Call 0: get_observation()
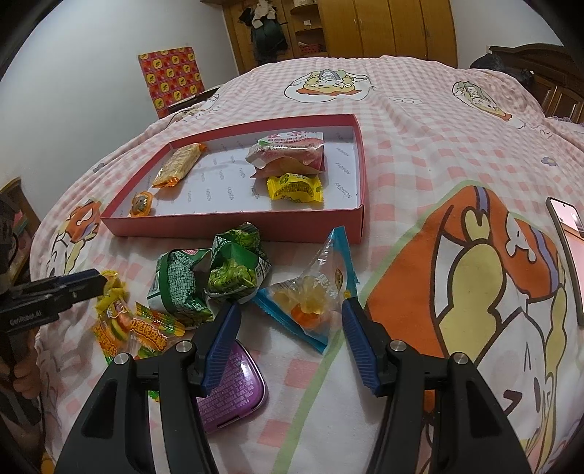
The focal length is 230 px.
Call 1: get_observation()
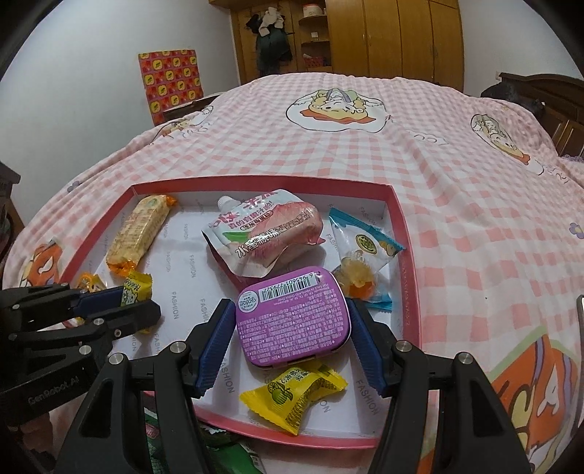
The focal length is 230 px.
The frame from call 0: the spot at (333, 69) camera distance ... 62.9 centimeters.
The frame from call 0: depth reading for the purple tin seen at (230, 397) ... 9.0 centimeters.
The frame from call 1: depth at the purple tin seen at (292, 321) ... 10.5 centimeters.
